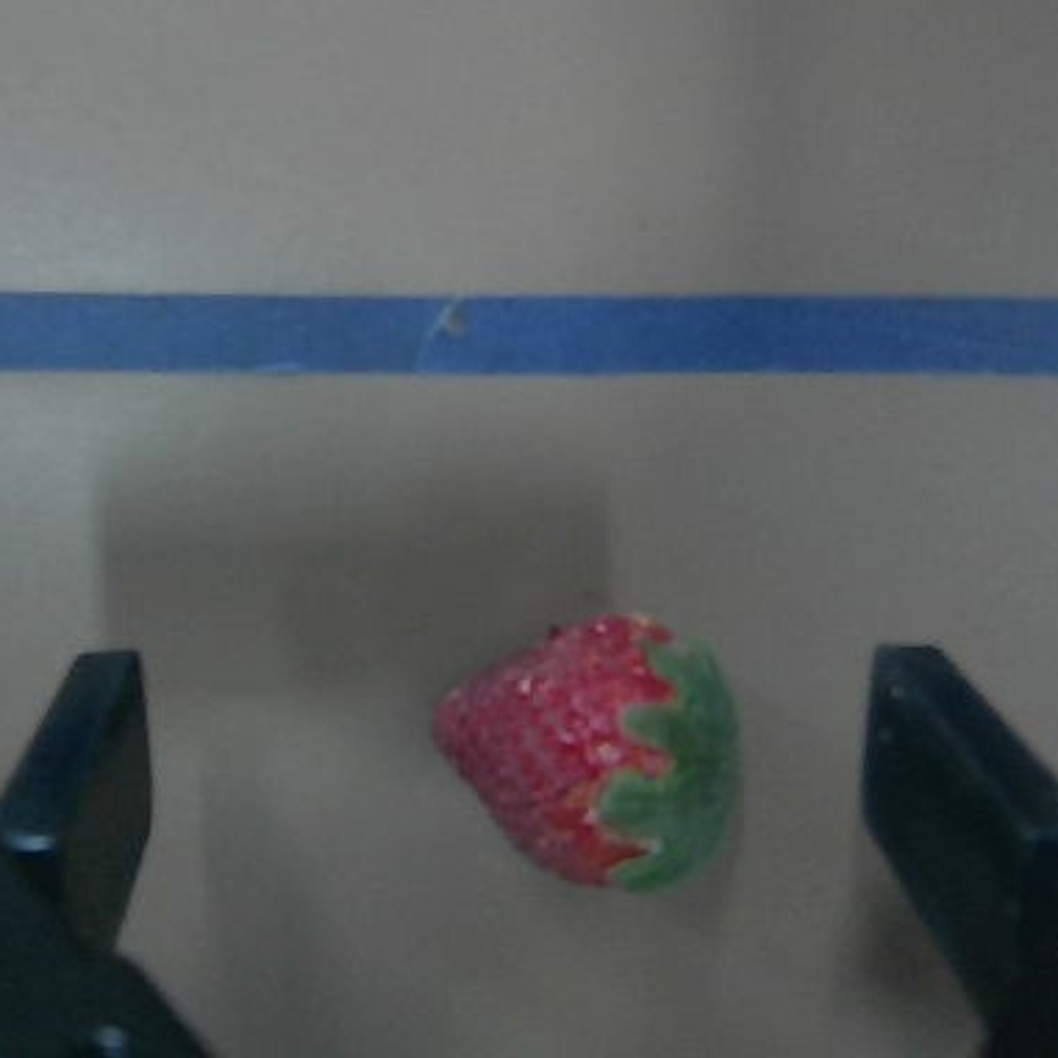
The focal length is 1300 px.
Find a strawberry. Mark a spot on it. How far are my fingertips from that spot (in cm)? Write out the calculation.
Where the fingertips would meet: at (505, 701), depth ~ 15.9 cm
Strawberry: at (595, 740), depth ~ 14.9 cm
Forward = object depth - fingertip depth = 14.9 - 15.9 = -1.0 cm
Right of the fingertips ~ 1.0 cm
Down from the fingertips ~ 0.2 cm
Total distance = sqrt(forward**2 + right**2 + down**2) = sqrt((-1.0)**2 + 1.0**2 + 0.2**2) = 1.4 cm
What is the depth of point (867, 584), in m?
0.170
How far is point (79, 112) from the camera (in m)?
0.159
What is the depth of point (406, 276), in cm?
16.3
